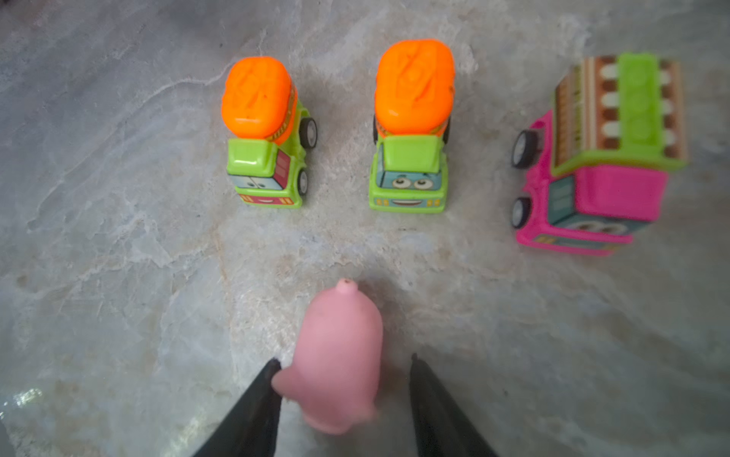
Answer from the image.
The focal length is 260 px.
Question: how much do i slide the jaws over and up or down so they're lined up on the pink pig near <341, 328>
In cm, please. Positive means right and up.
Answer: [+0.0, +2.3]

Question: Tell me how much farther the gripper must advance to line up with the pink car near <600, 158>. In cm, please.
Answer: 0.6

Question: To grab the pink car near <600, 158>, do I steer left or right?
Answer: right

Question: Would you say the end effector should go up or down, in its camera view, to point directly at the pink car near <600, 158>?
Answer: up

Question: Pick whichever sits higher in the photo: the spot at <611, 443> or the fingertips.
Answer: the fingertips

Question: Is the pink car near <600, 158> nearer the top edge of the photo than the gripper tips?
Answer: yes

